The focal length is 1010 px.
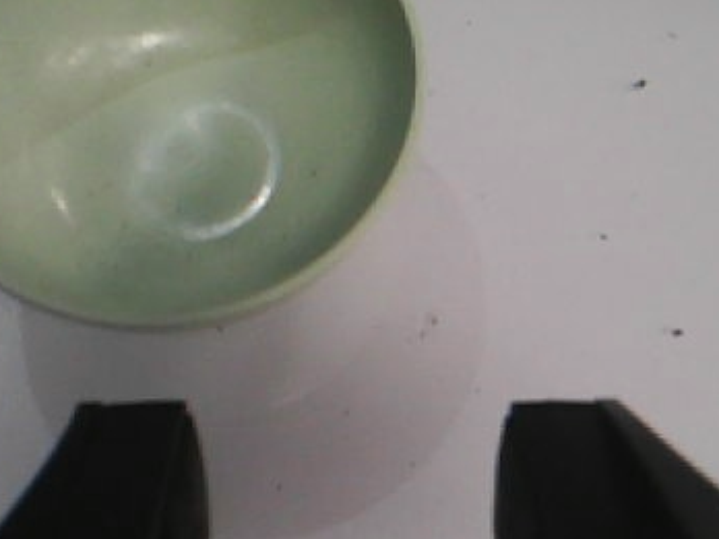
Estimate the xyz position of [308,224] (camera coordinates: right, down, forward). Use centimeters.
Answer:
(-1.5, -1.4, 30.1)

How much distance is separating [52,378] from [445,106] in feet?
0.480

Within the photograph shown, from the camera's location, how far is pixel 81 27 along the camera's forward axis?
12.50 inches

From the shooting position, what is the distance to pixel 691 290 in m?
0.305

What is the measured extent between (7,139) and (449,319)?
143 millimetres

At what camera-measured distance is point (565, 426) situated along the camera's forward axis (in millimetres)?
111

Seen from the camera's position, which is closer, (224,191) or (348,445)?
(348,445)

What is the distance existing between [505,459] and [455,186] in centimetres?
20.6

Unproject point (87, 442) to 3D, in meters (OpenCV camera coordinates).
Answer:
(-0.027, 0.017, 0.103)

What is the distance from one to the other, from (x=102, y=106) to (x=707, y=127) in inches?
7.59

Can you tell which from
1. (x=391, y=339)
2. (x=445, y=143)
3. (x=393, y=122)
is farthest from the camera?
(x=445, y=143)

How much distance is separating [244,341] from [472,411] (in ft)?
0.223

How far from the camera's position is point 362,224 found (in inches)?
9.97

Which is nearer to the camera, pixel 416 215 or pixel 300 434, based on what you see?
pixel 300 434

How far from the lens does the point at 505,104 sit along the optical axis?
32.5cm

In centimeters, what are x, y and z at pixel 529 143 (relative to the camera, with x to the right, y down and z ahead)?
(5.4, -4.0, 32.0)

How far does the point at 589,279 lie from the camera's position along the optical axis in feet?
1.002

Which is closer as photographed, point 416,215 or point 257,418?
point 257,418

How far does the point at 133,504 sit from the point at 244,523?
7.54 inches

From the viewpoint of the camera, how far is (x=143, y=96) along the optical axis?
12.79 inches

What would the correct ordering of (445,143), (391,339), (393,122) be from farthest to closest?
(445,143), (391,339), (393,122)

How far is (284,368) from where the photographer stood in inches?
11.57

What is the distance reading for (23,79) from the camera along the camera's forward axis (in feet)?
1.010
